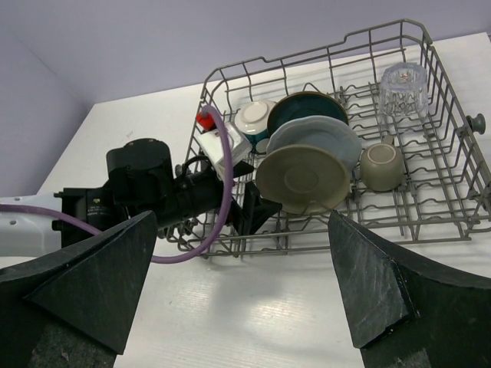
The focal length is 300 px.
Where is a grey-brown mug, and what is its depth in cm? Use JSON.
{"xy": [380, 161], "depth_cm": 44.1}
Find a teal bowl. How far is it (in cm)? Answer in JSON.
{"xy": [299, 105], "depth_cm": 50.6}
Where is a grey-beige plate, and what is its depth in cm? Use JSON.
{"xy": [301, 176], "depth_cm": 46.7}
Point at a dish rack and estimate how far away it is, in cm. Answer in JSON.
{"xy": [440, 202], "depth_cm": 43.9}
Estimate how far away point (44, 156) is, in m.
0.92
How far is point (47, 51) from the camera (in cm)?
86.5
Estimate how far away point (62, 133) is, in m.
0.98
